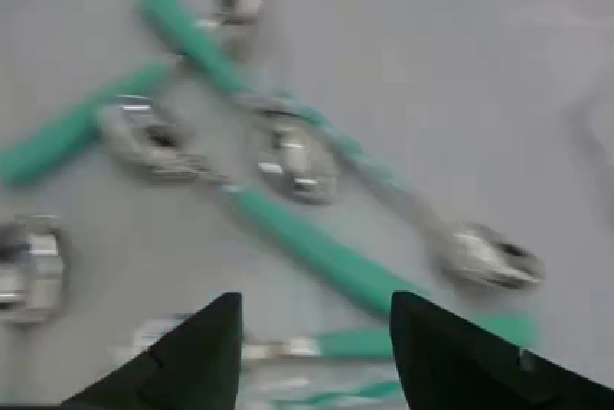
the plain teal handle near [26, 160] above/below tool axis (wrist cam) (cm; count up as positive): 0.5
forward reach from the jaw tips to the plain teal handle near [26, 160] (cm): 13.8
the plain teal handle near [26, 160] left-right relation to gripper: left
